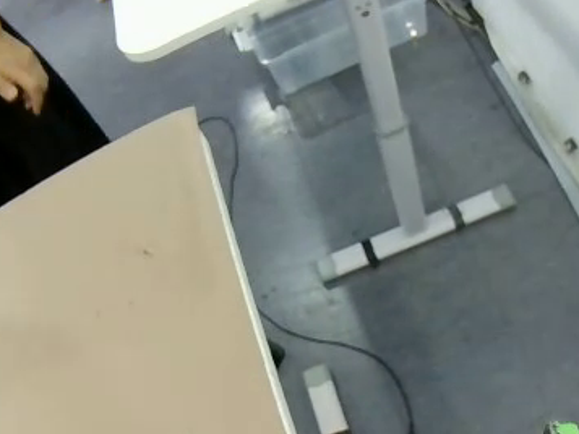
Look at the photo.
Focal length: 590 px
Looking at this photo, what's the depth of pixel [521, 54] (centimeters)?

Its depth is about 153.3cm.

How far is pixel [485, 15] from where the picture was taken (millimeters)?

Looks like 1698mm.

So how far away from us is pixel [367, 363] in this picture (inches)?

Pixel [367, 363] sits about 53.1in away.

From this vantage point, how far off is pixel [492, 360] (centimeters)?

Maybe 126.4cm.

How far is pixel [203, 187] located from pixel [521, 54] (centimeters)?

Around 135.0cm.

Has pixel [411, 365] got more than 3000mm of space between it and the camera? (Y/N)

N

